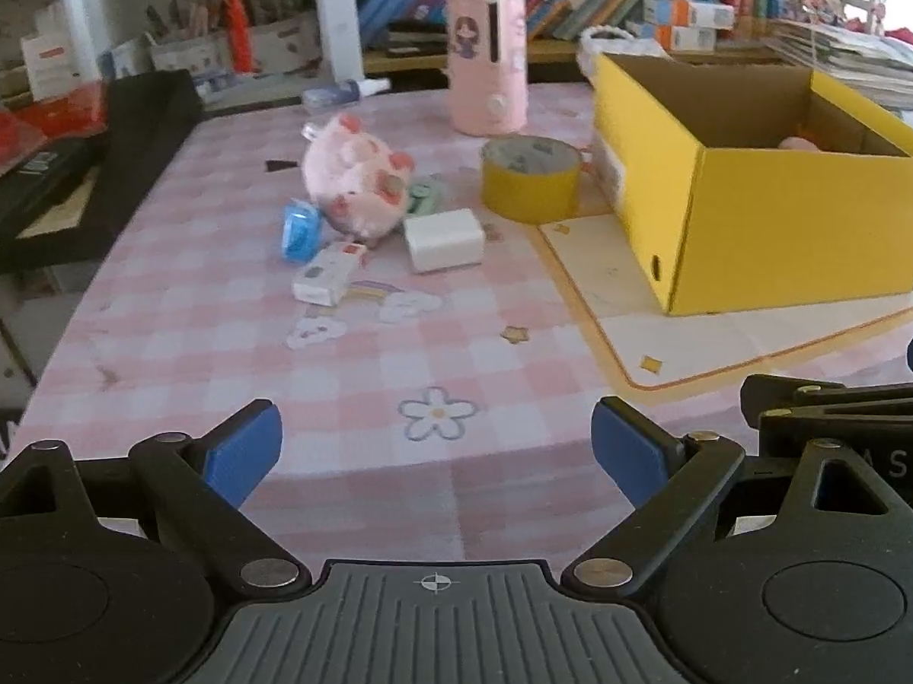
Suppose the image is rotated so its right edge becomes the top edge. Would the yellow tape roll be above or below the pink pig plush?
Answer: Above
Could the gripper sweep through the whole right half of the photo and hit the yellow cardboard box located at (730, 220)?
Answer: Yes
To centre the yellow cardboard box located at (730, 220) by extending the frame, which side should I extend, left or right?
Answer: Right
